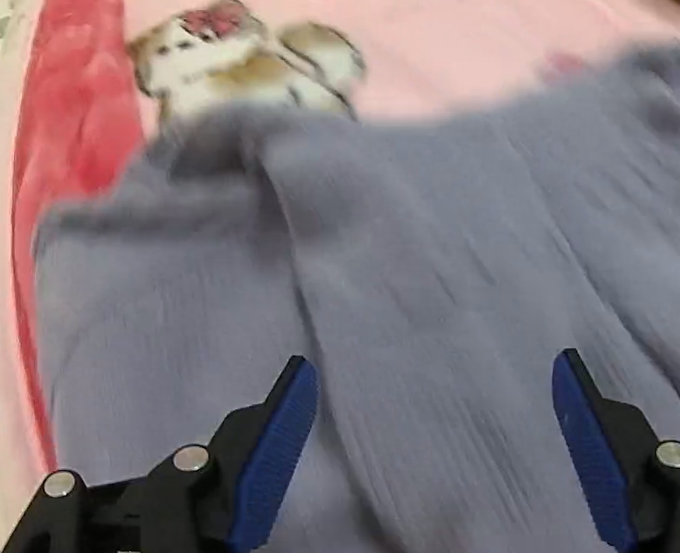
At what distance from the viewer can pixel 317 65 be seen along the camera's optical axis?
0.350 m

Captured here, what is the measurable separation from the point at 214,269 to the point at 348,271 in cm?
7.0

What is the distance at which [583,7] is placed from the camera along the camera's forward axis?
1.300 feet

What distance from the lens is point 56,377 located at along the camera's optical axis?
0.629 ft

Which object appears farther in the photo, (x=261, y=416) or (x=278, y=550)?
(x=278, y=550)

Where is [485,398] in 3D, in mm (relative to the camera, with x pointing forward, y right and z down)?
(198, 62, 54)

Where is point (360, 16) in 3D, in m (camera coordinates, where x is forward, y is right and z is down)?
(0.386, 0.010, -0.230)

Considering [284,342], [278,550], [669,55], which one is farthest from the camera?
[669,55]

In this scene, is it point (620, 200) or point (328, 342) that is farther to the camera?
point (620, 200)

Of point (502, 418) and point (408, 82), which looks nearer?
point (502, 418)

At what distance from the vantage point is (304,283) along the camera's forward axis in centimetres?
21.7

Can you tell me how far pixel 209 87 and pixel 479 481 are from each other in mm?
325

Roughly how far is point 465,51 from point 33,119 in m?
0.389

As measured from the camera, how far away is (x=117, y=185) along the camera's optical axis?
0.242 metres

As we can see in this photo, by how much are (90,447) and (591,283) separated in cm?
24.7

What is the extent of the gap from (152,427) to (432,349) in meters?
0.129

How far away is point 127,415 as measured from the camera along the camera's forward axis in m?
0.191

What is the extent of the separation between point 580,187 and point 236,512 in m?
0.248

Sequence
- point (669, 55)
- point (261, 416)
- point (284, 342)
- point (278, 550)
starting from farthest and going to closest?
point (669, 55)
point (284, 342)
point (278, 550)
point (261, 416)

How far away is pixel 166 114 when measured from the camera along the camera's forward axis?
1.103 ft

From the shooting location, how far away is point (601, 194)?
243 mm

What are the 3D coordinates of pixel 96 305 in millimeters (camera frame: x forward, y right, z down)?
(209, -118, 15)

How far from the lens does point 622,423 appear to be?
0.077 m
